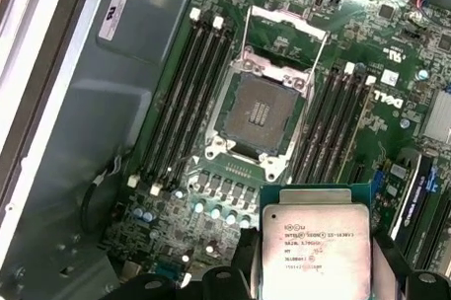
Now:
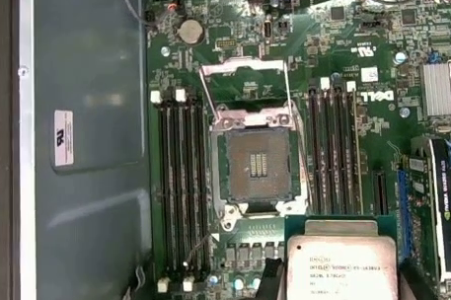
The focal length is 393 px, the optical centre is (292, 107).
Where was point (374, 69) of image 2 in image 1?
[395, 75]
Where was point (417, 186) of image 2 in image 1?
[391, 189]
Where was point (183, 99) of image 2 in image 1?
[218, 26]
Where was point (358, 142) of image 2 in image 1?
[356, 132]
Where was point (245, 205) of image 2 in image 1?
[232, 143]
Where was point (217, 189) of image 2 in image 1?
[214, 119]
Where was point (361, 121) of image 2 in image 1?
[364, 115]
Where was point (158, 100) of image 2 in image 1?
[196, 17]
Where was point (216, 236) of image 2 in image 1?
[196, 159]
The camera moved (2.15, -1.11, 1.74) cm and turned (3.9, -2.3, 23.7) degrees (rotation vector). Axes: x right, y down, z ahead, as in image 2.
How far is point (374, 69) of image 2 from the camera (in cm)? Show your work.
In image 1: (395, 75)
Lens distortion: small
Corrected for the turn = (395, 75) rotated by (-3.9, 2.3, -23.7) degrees = (395, 59)
Parallax in x = 395 - 374 = 21 px
Pixels from centre = 395 - 292 = 103 px
Depth = (focal length * move right - pixels from centre * move ahead) / parallax = (393 * 2.15 - 103 * 1.74) / 21 = (844.95 - 179.22) / 21 = 665.73 / 21 = 31.7 cm
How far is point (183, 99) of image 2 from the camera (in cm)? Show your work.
In image 1: (218, 26)
Lens distortion: small
Corrected for the turn = (218, 26) rotated by (-3.9, 2.3, -23.7) degrees = (214, 86)
Parallax in x = 214 - 183 = 31 px
Pixels from centre = 214 - 292 = -78 px
Depth = (focal length * move right - pixels from centre * move ahead) / parallax = (393 * 2.15 - (-78) * 1.74) / 31 = (844.95 - (-135.72)) / 31 = 980.67 / 31 = 31.6 cm
